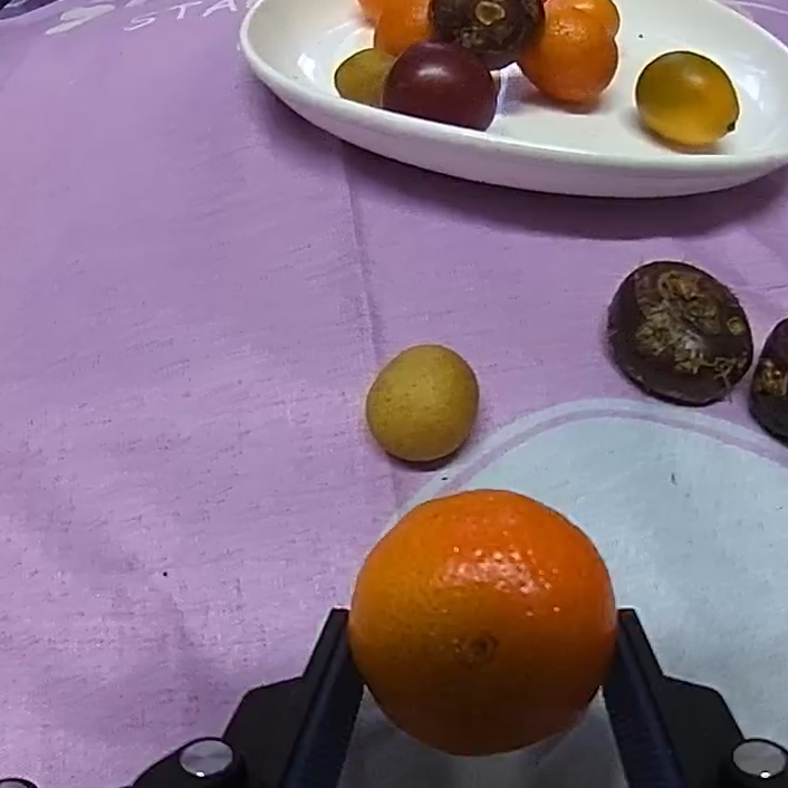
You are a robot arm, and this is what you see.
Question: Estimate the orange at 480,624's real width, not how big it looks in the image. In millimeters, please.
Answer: About 41 mm.

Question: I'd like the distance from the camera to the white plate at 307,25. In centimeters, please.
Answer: 27.0 cm from the camera.

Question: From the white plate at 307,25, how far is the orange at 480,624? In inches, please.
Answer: I get 11.7 in.

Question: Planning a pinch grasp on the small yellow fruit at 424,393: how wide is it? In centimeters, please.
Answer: 2.5 cm

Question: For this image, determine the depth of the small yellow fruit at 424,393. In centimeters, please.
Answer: 15.2 cm from the camera.

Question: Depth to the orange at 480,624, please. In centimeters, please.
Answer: Close to 9.6 cm.

